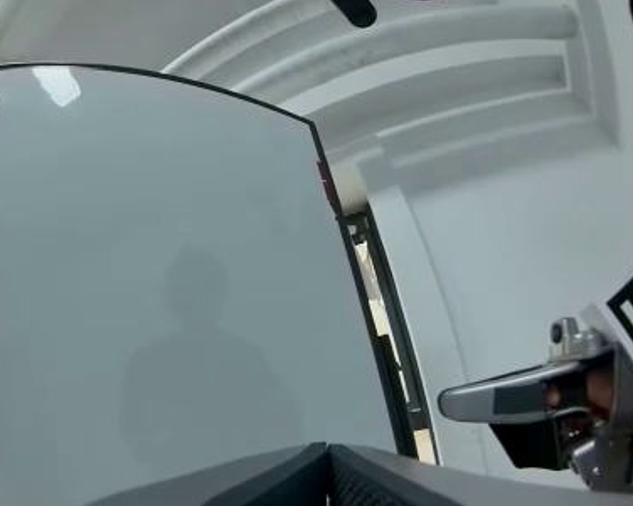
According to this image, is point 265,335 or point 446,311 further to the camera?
point 446,311

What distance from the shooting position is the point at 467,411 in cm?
14.1

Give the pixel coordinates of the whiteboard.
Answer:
(39, 311)

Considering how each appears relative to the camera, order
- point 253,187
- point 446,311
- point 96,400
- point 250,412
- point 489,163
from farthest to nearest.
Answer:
point 489,163 → point 446,311 → point 253,187 → point 250,412 → point 96,400

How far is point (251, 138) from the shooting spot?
1.668ft

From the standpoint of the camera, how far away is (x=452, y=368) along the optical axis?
1.828 feet

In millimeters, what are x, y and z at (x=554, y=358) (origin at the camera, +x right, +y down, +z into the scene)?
(201, 76, 150)

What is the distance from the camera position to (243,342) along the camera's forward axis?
0.290 meters

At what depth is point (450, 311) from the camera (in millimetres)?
654

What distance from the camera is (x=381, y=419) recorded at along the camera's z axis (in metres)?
0.328

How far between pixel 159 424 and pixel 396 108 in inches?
48.28

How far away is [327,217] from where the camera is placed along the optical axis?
0.505m

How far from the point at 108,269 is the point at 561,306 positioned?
985 millimetres

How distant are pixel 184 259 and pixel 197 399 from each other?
171 millimetres

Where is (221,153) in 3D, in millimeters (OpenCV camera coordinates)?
(-165, -179, 440)

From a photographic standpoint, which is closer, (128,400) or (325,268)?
(128,400)

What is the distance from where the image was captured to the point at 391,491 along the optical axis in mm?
50

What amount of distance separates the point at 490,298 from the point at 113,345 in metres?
0.822
